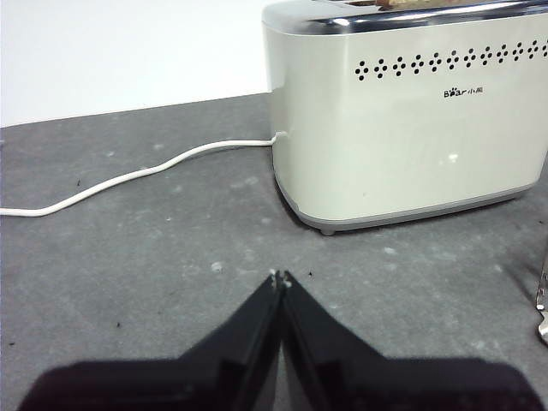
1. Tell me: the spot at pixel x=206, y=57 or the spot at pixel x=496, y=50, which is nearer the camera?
The spot at pixel x=496, y=50.
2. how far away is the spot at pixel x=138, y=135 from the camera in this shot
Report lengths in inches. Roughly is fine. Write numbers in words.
Twenty-three inches.
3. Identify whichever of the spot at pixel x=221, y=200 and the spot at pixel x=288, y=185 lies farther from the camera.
The spot at pixel x=221, y=200.
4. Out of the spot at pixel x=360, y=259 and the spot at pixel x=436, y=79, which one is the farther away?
The spot at pixel x=360, y=259.
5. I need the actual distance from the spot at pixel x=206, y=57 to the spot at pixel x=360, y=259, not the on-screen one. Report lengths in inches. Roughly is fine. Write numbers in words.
Twenty-one inches.
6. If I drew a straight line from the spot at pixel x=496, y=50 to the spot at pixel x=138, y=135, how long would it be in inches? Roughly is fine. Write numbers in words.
Nineteen inches.
